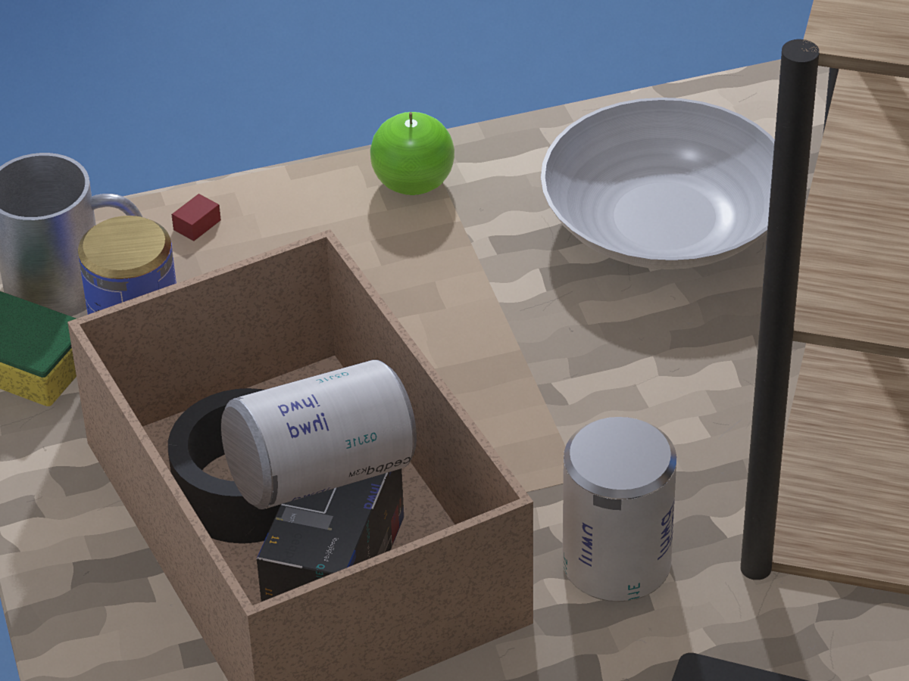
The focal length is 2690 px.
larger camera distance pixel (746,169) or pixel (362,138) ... pixel (362,138)
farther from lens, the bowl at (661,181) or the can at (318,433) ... the bowl
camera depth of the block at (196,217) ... 208 centimetres
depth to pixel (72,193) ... 202 centimetres
